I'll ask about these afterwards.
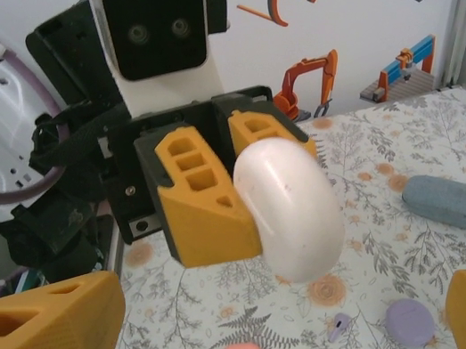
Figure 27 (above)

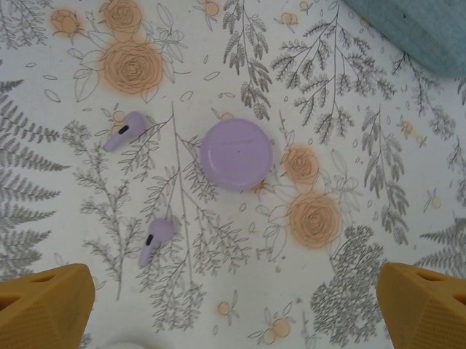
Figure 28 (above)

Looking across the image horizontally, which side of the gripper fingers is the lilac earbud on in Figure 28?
left
